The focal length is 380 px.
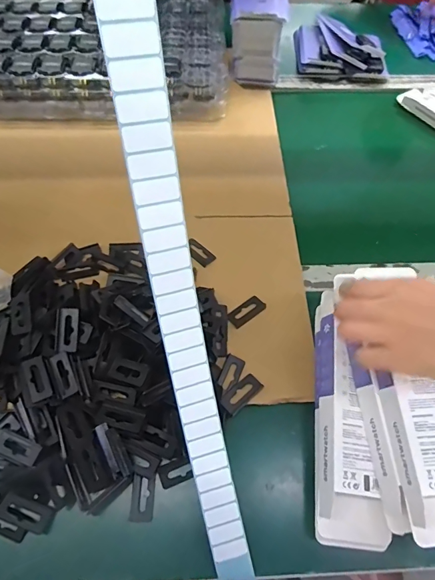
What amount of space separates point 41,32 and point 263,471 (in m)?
0.78

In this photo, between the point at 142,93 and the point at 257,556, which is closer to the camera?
the point at 142,93

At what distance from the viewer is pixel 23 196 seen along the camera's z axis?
1.924 ft

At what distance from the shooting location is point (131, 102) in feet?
0.74

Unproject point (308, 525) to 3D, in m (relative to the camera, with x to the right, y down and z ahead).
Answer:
(0.090, 0.232, 0.374)

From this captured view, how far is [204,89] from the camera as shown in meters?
0.63

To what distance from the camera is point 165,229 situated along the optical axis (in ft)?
0.88

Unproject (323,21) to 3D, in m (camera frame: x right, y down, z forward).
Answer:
(0.223, -0.562, 0.796)

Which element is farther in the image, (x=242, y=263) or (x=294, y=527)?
(x=242, y=263)

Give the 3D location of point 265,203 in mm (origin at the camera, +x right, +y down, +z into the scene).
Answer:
(71, -128, 560)

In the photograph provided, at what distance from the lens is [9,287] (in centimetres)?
46.5

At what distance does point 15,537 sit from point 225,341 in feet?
0.92

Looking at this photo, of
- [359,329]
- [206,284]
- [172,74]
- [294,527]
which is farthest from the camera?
[172,74]

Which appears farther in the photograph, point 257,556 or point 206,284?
point 206,284

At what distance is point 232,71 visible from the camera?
0.69 m

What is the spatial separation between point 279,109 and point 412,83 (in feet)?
0.87

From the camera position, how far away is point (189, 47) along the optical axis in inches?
26.62

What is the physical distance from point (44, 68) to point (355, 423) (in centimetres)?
66.9

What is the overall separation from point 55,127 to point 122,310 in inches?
16.39

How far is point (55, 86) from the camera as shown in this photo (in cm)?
61.0

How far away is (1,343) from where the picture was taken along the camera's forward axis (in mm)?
406

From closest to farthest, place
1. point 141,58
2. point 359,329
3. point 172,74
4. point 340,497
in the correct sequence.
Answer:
point 141,58, point 359,329, point 340,497, point 172,74

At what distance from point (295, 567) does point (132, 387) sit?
0.23m
